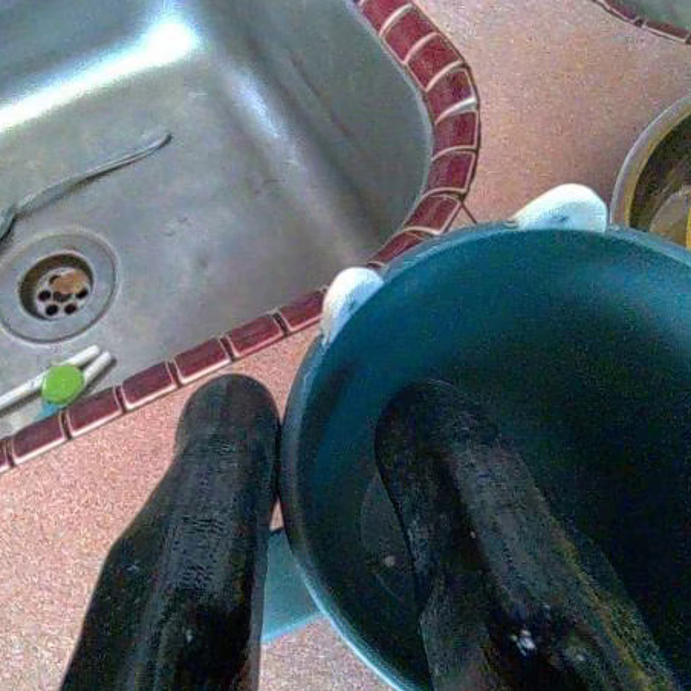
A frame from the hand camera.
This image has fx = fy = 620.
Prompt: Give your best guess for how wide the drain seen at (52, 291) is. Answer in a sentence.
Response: The drain seen at (52, 291) is roughly 8.4 cm across.

